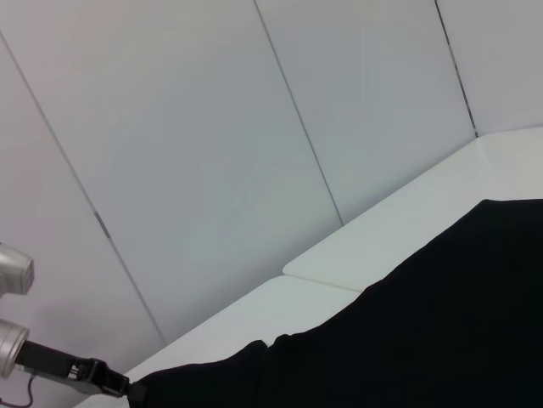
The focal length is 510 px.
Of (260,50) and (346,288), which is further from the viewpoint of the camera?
(260,50)

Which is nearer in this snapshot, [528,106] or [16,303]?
[16,303]

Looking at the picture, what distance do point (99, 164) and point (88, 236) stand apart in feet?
0.355

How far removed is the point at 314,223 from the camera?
94.1 cm

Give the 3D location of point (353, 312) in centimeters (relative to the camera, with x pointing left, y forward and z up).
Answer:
(-9.2, 61.8, -12.8)

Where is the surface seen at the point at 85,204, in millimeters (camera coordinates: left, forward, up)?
(281, 760, 2)

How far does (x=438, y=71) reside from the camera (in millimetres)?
1030

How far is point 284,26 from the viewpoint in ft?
2.880

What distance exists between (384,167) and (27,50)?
640 mm

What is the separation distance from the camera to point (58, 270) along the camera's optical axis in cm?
75.2

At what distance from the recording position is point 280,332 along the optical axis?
656mm

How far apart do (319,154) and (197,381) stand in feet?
1.612

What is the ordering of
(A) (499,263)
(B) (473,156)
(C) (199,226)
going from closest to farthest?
1. (A) (499,263)
2. (C) (199,226)
3. (B) (473,156)

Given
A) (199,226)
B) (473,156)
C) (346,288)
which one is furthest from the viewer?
(473,156)

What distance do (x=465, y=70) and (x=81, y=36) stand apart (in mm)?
715

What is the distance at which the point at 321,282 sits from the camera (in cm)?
74.8

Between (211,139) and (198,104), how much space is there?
0.192ft

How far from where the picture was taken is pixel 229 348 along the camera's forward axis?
679mm

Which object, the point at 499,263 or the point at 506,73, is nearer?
the point at 499,263

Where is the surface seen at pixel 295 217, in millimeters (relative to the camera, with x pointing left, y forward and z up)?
(-35, 921, -20)

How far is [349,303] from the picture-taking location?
2.137 feet

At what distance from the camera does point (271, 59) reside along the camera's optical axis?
873 millimetres

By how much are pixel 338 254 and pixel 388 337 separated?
0.958 feet
